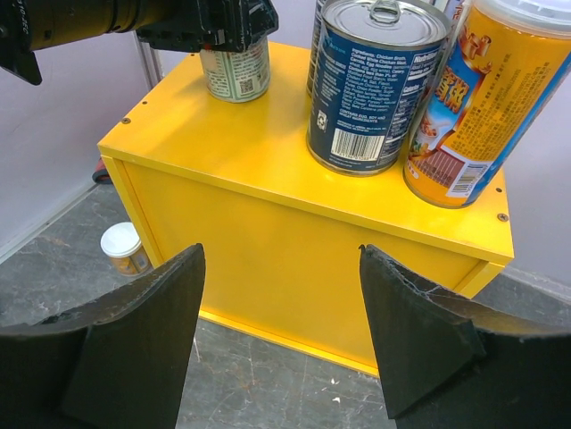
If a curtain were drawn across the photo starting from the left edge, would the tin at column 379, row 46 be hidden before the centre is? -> no
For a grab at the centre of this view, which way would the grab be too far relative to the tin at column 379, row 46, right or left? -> left
